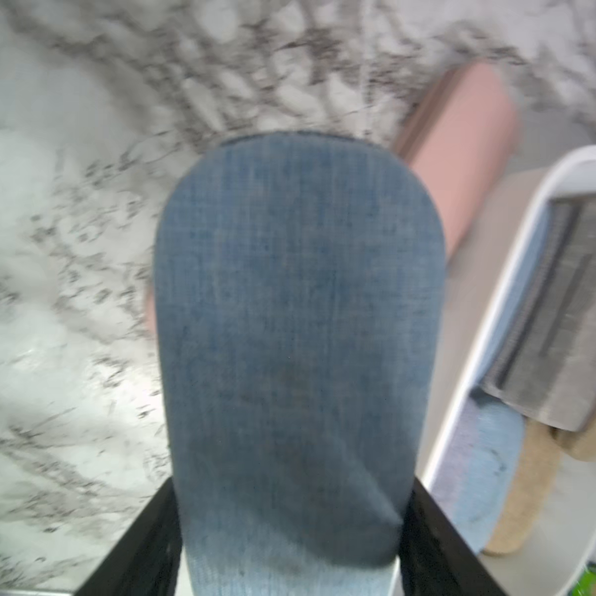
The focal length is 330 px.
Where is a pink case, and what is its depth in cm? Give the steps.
Position in the image: (456, 139)
Edge pixels: (406, 121), (498, 178)
Size in pixels = √((498 - 406)² + (178 - 121)²) = 108 px
Physical size ≈ 7.2 cm
Distance from the camera = focal length · physical size / size in pixels = 330 · 7.2 / 108 = 22.0 cm
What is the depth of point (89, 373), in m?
0.208
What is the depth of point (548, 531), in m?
0.341
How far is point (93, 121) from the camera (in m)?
0.178
